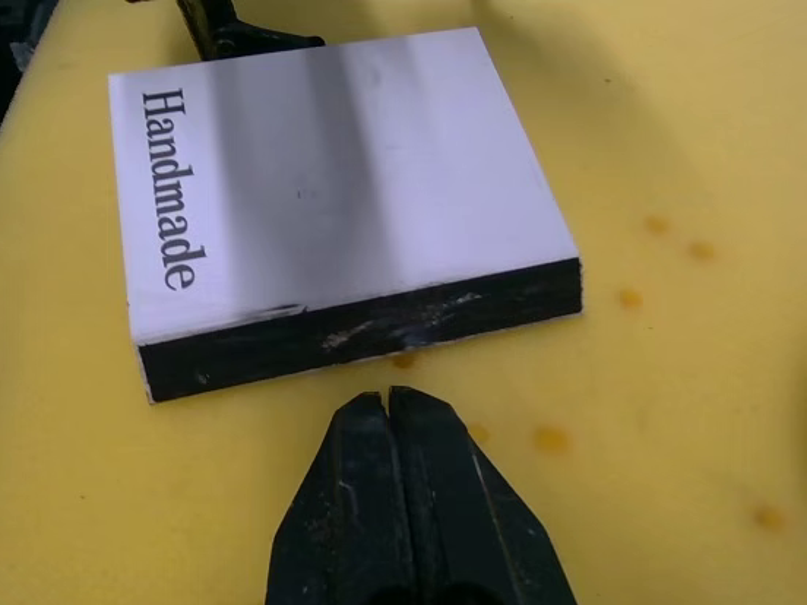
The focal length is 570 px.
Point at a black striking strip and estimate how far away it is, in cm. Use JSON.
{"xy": [301, 342], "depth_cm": 10.6}
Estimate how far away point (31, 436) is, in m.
0.10
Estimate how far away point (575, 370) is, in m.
0.11
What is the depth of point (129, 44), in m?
0.17
